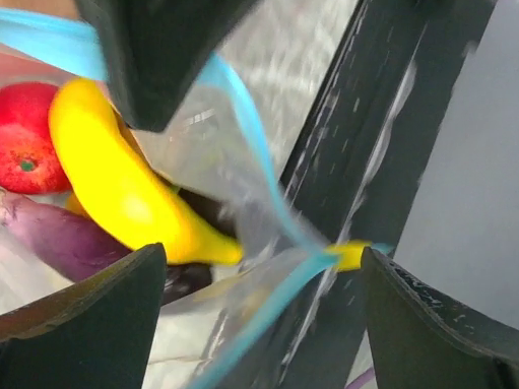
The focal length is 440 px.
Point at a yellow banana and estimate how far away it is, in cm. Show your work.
Pixel: (128, 199)
Edges: (52, 105), (192, 261)
Apparent size = √((192 - 52)² + (261 - 105)²) = 210 px
Actual size ≈ 11.3 cm
Depth = focal length · actual size / apparent size = 440 · 11.3 / 210 = 23.7 cm
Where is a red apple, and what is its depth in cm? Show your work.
Pixel: (11, 141)
Edges: (11, 85), (24, 193)
Apparent size = √((24 - 11)² + (193 - 85)²) = 109 px
Actual size ≈ 6.9 cm
Depth = focal length · actual size / apparent size = 440 · 6.9 / 109 = 27.9 cm
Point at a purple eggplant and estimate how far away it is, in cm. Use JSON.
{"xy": [62, 237], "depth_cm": 26.0}
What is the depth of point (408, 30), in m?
0.425
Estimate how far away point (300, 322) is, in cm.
38.0
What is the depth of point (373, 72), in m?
0.414
